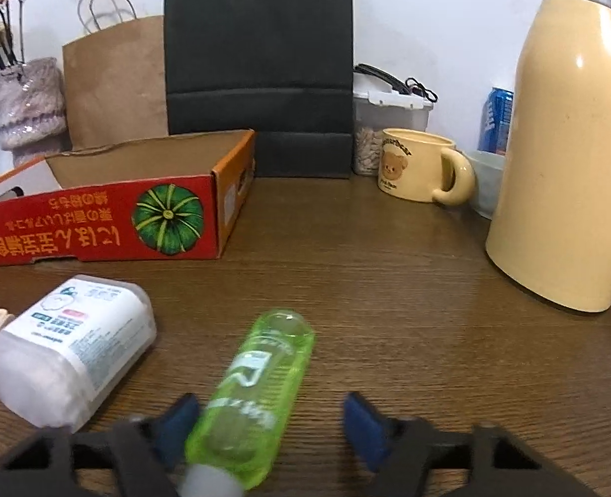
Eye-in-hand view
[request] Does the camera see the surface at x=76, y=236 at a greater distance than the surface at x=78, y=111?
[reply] No.
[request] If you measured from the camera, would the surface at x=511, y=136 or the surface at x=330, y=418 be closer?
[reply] The surface at x=330, y=418.
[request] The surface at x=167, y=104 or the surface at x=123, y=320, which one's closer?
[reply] The surface at x=123, y=320.
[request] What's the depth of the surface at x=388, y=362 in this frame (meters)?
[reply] ~0.193 meters.
